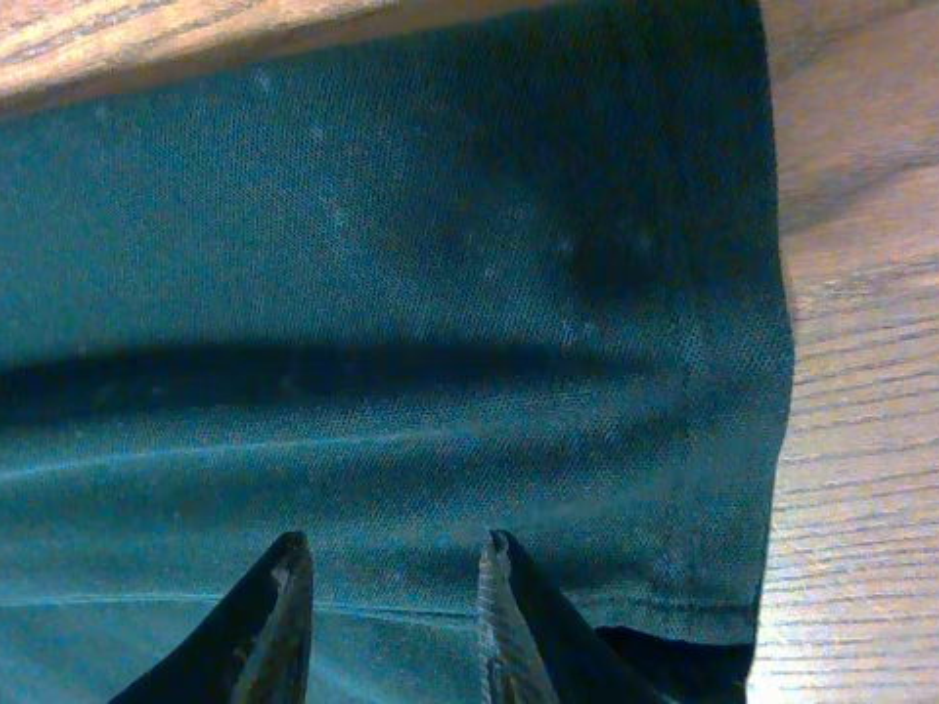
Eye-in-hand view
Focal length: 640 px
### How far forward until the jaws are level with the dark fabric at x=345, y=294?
5.8 centimeters.

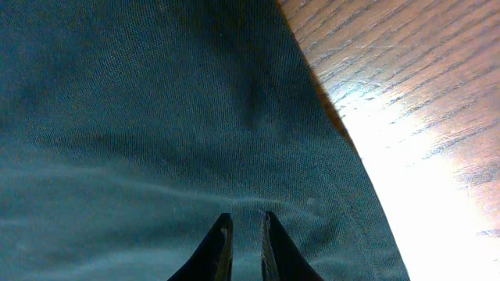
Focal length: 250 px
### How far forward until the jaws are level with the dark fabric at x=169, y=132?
4.1 centimeters.

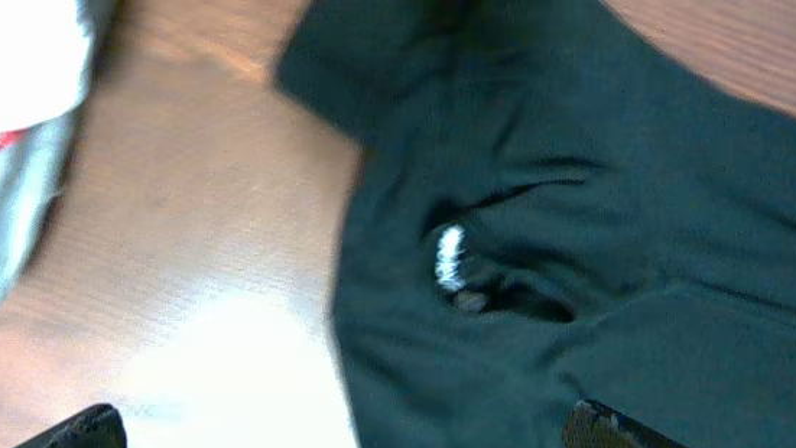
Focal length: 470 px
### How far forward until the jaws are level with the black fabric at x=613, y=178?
22.7 centimeters.

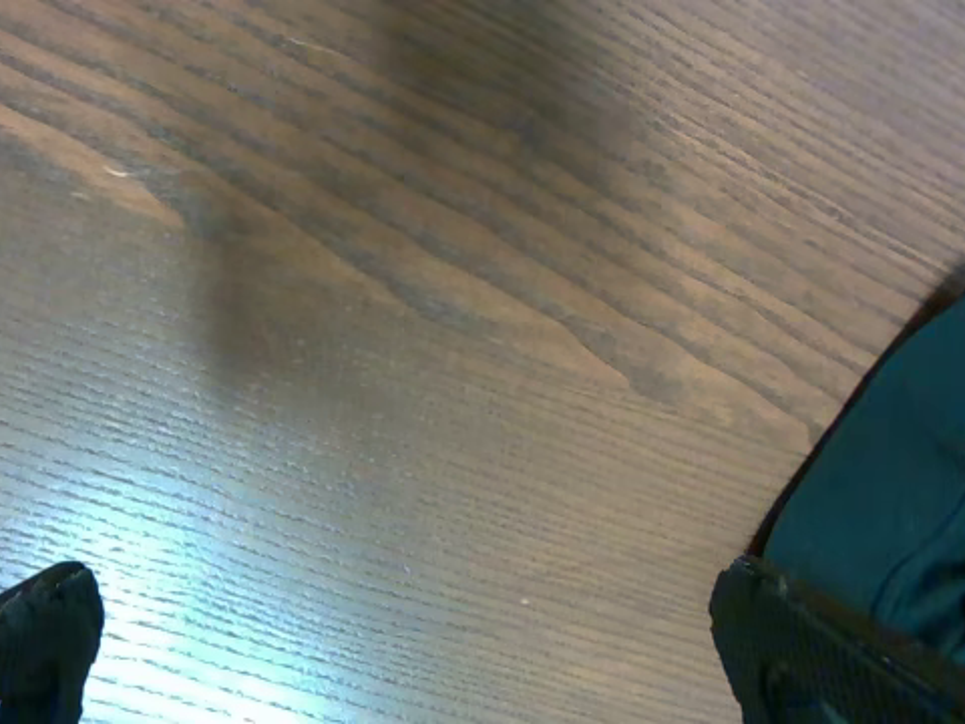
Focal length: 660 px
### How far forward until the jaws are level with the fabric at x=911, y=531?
13.2 centimeters.

